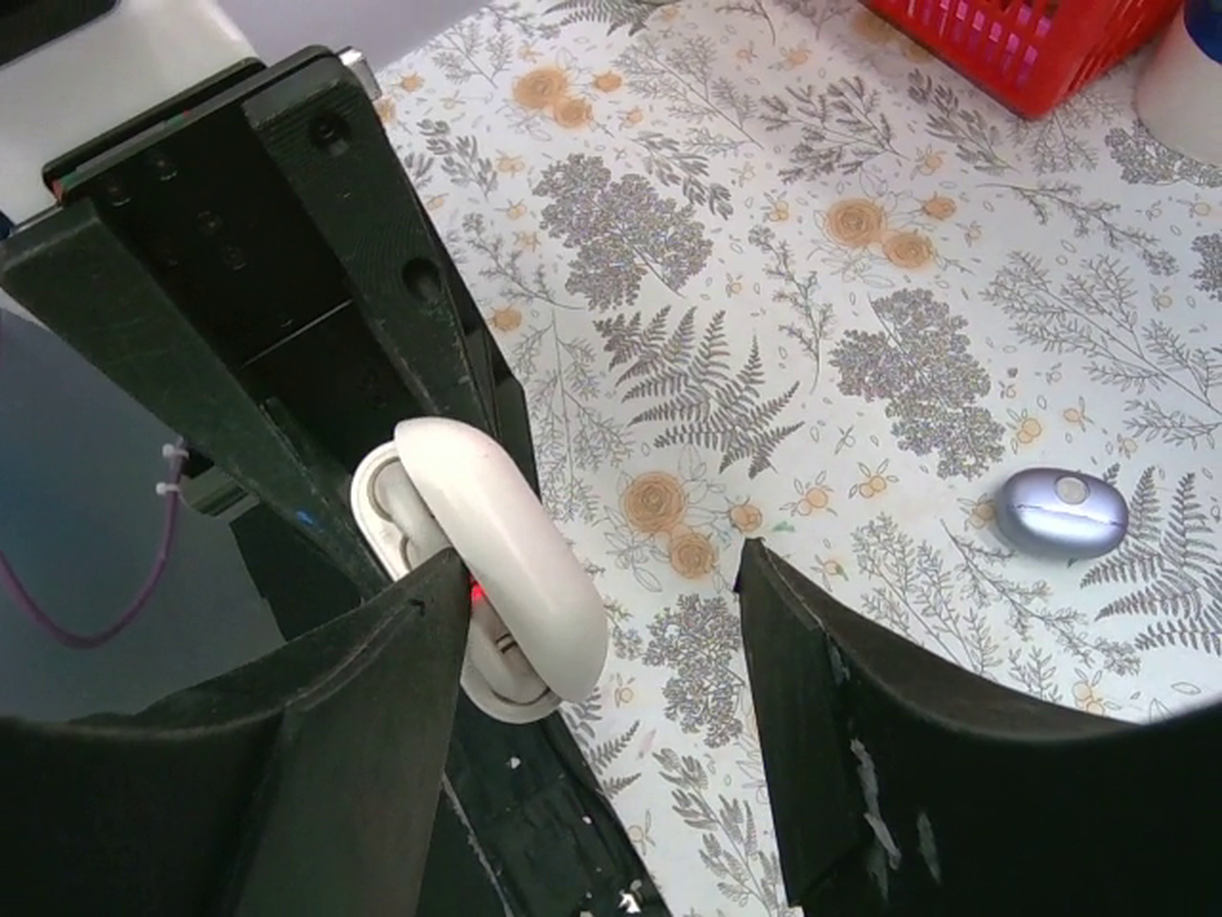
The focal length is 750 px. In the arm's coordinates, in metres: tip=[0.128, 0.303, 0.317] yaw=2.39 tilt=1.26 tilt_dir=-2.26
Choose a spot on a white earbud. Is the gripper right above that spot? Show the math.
White earbud: at (440, 488)
Where the gripper would land: (712, 696)
Offset right in the image ≈ -0.028 m
Offset up in the image ≈ 0.011 m
Image right, in the arm's axes = (cos(yaw), sin(yaw)) = (cos(2.39), sin(2.39)) = (-0.731, 0.683)
Image up, in the arm's axes = (-sin(yaw), cos(yaw)) = (-0.683, -0.731)
Move = offset right × image right + offset up × image up = -0.028 × (-0.731, 0.683) + 0.011 × (-0.683, -0.731) = (0.013, -0.027) m
Target = tip + move = (0.128, 0.303) + (0.013, -0.027) = (0.141, 0.276) m
Length of the move = √(0.013² + (-0.027)²) = 0.030 m
Lined up (within 0.02 m)? 0.030 ≥ 0.02, so no
